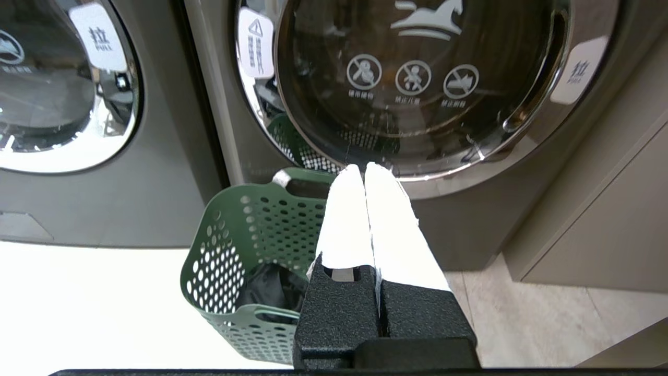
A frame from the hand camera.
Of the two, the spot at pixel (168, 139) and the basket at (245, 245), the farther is the basket at (245, 245).
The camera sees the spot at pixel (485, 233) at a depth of 78.2 cm.
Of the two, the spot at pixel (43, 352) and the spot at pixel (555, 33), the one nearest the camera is the spot at pixel (555, 33).
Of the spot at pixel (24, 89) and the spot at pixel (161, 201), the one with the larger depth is the spot at pixel (161, 201).
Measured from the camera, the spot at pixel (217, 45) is 49.8 cm away.
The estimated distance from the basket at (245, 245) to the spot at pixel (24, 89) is 48.0 cm.
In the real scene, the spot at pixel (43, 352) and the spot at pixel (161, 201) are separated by 40.5 cm, point to point.
